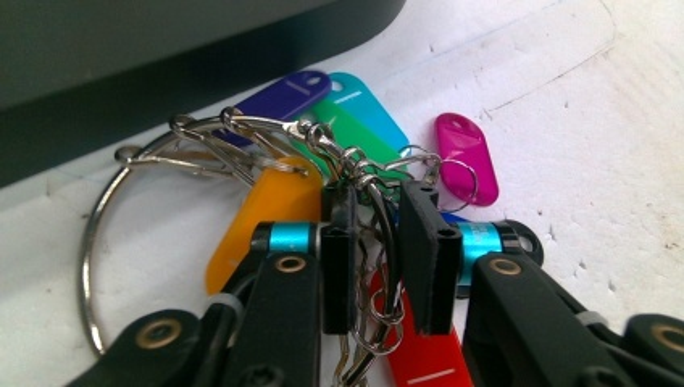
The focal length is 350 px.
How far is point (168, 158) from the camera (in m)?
0.113
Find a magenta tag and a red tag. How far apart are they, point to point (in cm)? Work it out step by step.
Magenta tag: pixel (463, 152), depth ~ 13.7 cm
Red tag: pixel (420, 355), depth ~ 9.2 cm
Offset across the image ~ 6.5 cm
Depth offset = 13.7 - 9.2 = 4.5 cm
Distance = sqrt(offset across the image**2 + depth offset**2) = sqrt(6.5**2 + 4.5**2) = 7.9 cm
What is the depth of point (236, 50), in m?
0.109
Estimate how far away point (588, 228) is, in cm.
14.5
